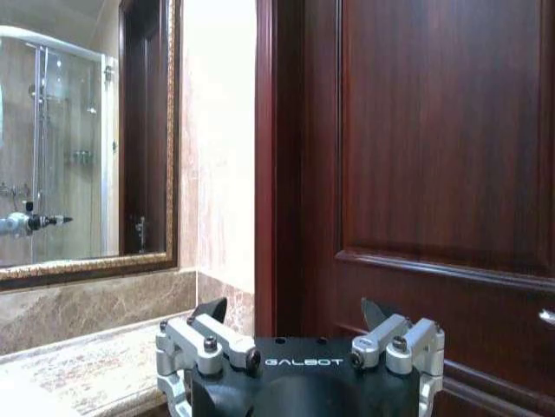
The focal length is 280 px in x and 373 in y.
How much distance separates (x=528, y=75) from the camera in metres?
0.469

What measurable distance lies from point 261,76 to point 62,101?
2.085m

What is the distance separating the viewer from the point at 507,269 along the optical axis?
1.606 feet

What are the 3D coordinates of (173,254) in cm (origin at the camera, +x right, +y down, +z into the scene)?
(-38.4, 11.2, 102.0)

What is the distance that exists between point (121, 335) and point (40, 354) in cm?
18.8

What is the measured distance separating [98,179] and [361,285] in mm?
2157

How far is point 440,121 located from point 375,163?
0.497 feet

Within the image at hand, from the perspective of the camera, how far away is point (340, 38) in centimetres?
74.5

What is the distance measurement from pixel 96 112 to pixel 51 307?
6.139 ft

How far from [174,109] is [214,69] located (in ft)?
0.609

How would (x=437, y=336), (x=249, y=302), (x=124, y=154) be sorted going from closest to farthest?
(x=437, y=336)
(x=249, y=302)
(x=124, y=154)

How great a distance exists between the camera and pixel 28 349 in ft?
2.508

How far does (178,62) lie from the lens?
1034 mm

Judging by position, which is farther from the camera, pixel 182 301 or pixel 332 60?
pixel 182 301

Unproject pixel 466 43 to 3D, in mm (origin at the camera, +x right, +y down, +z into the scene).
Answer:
(357, -241, 535)

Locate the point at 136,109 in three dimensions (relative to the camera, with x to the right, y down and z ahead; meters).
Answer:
(-0.934, -0.509, 1.848)

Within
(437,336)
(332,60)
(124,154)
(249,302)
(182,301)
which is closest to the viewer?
(437,336)

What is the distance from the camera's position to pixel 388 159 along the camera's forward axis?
2.124 ft

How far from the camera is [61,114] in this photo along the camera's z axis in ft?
6.855

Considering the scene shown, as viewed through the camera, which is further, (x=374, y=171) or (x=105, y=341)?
(x=105, y=341)

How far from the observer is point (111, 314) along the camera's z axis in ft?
2.931

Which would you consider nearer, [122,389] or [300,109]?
[122,389]

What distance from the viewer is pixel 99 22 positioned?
2.227 meters
